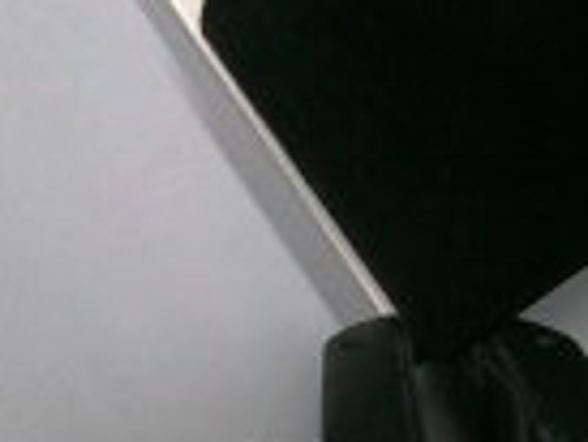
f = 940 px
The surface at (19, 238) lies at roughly 12 centimetres from the camera.
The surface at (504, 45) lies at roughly 9 centimetres from the camera.
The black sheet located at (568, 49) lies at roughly 9 centimetres from the camera.
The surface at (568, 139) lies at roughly 9 centimetres from the camera.
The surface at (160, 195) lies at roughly 12 centimetres from the camera.
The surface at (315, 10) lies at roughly 10 centimetres from the camera.
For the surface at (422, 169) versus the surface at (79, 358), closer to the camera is the surface at (422, 169).
